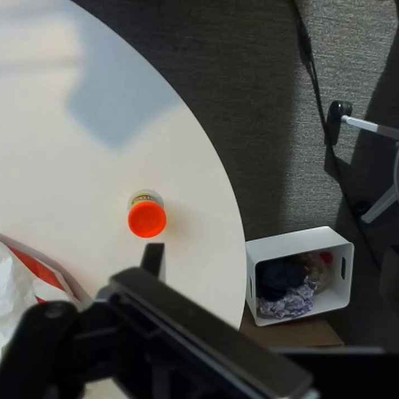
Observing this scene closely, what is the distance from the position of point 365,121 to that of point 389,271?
4.588 feet

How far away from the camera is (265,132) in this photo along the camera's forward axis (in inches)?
57.69

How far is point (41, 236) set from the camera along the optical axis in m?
0.57

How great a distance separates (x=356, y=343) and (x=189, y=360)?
2119 mm

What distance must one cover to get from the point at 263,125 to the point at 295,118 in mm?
118

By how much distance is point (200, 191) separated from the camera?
60.0cm

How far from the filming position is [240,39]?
52.01 inches

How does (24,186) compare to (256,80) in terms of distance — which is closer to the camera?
(24,186)

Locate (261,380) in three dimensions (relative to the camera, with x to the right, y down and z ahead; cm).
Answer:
(1.1, 3.2, 7.2)

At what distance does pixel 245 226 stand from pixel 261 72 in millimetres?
573

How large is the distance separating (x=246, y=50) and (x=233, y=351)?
1369 millimetres

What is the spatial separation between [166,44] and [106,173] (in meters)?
0.86

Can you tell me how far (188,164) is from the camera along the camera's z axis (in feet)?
1.90

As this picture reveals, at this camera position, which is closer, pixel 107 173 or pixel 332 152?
pixel 107 173

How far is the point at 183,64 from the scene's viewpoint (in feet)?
4.33

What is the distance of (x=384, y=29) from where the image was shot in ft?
4.62

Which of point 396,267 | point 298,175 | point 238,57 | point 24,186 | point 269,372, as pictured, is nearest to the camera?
point 269,372

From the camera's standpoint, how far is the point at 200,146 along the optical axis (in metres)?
0.57

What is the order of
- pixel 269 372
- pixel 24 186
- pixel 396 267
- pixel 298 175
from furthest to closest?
1. pixel 298 175
2. pixel 24 186
3. pixel 396 267
4. pixel 269 372

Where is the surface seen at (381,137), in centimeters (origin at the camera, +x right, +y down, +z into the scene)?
(69.4, -23.7, 156.0)

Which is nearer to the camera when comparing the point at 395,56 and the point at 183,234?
the point at 183,234

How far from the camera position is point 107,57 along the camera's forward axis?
0.50 m

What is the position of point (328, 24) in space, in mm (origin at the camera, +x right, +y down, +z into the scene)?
(430, -584, 1362)
